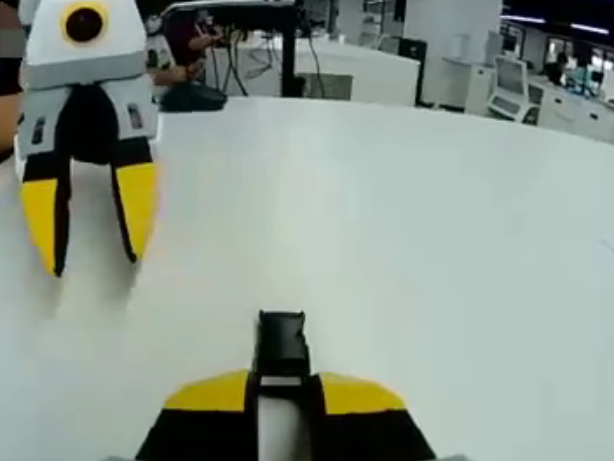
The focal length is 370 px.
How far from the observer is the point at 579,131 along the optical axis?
2.081 meters

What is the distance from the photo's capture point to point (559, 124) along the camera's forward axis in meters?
2.300

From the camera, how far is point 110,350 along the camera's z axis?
14.2 cm

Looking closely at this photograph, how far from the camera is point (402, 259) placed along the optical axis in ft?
0.719

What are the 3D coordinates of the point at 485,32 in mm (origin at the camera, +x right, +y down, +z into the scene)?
(2381, -2547, 3867)

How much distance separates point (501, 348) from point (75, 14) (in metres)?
0.291

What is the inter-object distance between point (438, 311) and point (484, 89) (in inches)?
155.41

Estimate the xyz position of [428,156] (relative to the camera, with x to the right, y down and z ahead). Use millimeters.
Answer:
(139, -83, 397)

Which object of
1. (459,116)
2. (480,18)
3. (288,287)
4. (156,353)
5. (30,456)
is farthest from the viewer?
(480,18)

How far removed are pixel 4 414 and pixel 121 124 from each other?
16.3cm

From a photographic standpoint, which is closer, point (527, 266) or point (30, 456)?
point (30, 456)

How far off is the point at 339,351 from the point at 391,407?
0.223 ft

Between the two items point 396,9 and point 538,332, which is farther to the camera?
point 396,9

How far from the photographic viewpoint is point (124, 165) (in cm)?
16.8

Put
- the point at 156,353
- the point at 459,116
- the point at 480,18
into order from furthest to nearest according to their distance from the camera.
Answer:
the point at 480,18 → the point at 459,116 → the point at 156,353

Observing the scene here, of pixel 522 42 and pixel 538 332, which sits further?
pixel 522 42

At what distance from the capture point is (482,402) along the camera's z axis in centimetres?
13.1

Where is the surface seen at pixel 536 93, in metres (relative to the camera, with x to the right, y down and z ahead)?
(1.998, -1.149, 2.548)

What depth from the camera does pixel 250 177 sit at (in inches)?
12.10

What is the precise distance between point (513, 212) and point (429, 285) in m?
0.155

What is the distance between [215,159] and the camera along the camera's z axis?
0.338m

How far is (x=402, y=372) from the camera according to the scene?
0.146m

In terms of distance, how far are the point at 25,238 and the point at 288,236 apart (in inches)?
7.33
